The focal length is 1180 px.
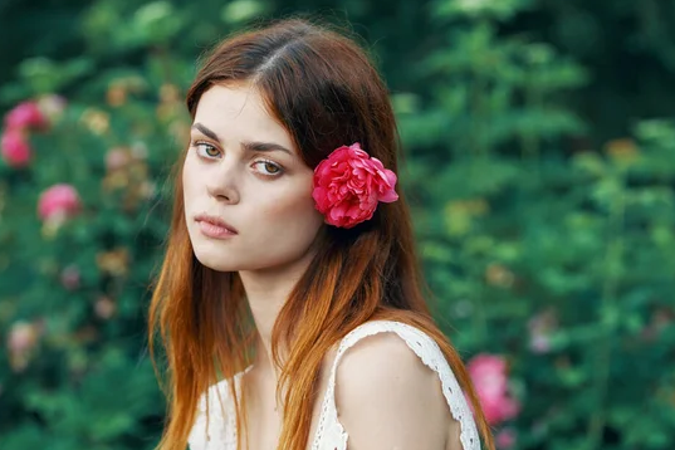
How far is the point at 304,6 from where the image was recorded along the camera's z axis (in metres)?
5.80

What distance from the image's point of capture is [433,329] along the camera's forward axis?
2.13m

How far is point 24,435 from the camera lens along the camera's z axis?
369 cm

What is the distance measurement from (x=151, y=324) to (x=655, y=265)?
75.5 inches

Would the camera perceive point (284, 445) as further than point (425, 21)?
No

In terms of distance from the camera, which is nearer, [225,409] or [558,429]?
[225,409]

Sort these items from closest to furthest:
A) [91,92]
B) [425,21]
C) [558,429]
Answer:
[558,429] → [91,92] → [425,21]

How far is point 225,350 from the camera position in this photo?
251 cm

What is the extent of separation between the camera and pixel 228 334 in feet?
8.26

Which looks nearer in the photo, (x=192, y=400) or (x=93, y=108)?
(x=192, y=400)

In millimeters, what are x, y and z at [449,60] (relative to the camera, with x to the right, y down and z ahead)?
(392, -574, 4129)

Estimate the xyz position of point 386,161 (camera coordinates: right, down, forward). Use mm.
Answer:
(92, -119, 2213)

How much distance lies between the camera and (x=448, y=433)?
2056mm

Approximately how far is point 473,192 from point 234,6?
1032mm

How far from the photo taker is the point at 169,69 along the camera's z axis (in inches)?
163

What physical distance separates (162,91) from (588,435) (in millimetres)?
1814

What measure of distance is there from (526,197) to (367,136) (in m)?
2.34

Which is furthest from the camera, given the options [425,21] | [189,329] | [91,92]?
[425,21]

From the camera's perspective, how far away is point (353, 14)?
5715 mm

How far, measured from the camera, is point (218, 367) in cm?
263

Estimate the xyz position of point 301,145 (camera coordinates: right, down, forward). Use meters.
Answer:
(-0.06, -0.14, 2.04)

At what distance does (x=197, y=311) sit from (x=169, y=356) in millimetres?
178

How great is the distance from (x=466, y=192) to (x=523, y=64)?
4.17 ft
